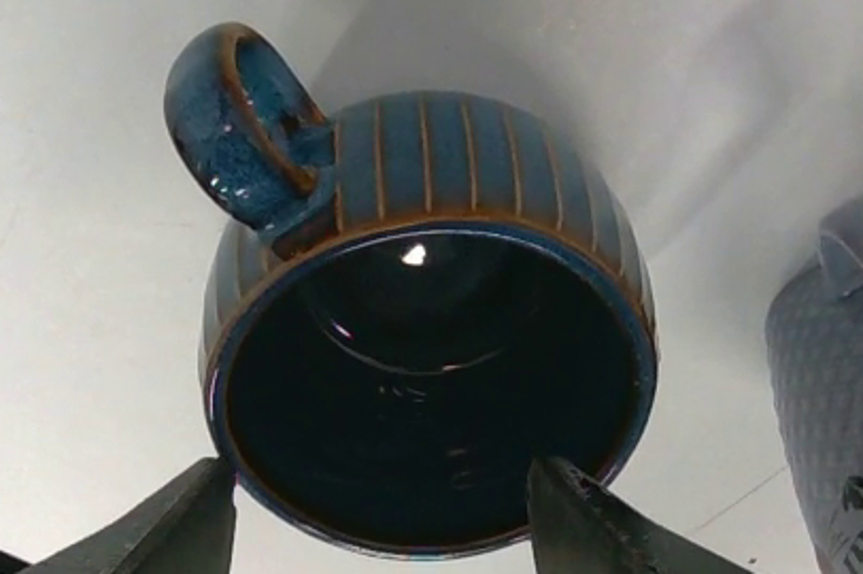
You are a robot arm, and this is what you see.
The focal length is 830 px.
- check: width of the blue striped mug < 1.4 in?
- no
